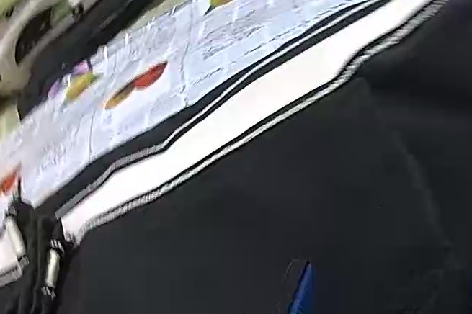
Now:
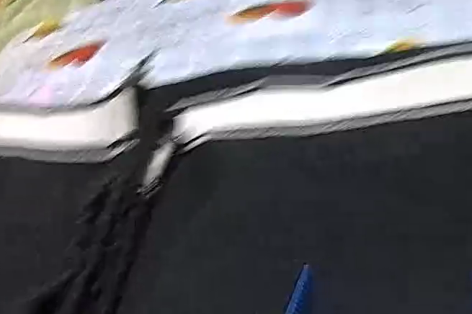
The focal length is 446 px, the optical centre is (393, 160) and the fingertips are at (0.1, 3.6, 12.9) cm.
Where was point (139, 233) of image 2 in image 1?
out of view
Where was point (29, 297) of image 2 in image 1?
out of view
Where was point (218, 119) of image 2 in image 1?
[90, 211]
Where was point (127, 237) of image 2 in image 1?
out of view
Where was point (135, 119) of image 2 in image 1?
[20, 240]
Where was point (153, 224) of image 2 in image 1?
out of view
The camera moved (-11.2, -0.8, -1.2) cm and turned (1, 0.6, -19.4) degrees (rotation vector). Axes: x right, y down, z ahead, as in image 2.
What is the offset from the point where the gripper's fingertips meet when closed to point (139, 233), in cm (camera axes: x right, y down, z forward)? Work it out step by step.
In image 1: out of view, so can't triangulate
Depth ~ 19.3 cm
Right of the camera ~ -12.6 cm
Down from the camera ~ 3.6 cm
From the fingertips = (right, down, depth) - fingertips = (-12.6, 3.6, 19.3) - (0.1, 3.6, 12.9) = (-12.7, 0.0, 6.4) cm
Between the fingers? no
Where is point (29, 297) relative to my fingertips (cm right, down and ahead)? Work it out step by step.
In image 1: out of view, so can't triangulate
Depth ~ 15.6 cm
Right of the camera ~ -17.9 cm
Down from the camera ~ 6.7 cm
From the fingertips = (right, down, depth) - fingertips = (-17.9, 6.7, 15.6) - (0.1, 3.6, 12.9) = (-18.0, 3.1, 2.7) cm
Between the fingers? no
